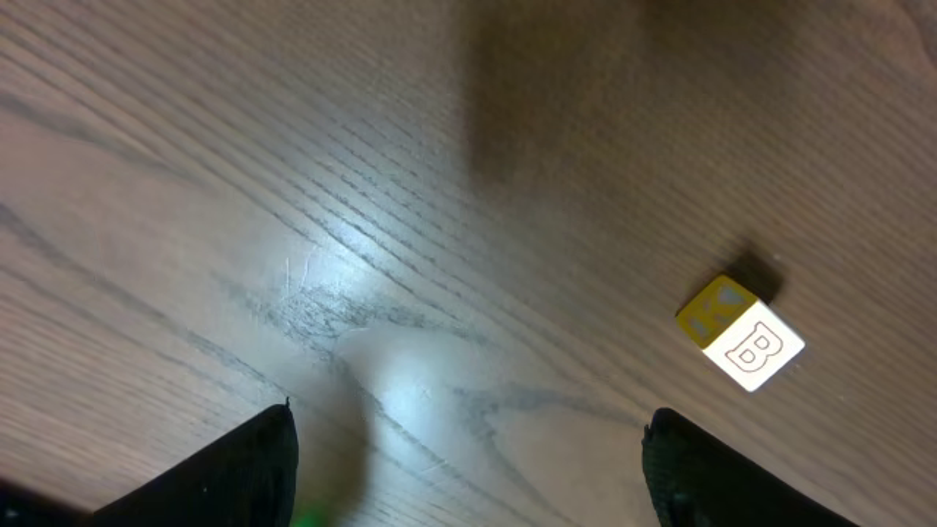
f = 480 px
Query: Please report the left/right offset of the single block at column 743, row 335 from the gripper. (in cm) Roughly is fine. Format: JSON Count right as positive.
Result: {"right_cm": 11}
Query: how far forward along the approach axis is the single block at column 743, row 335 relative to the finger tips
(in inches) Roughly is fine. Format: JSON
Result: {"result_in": 3}
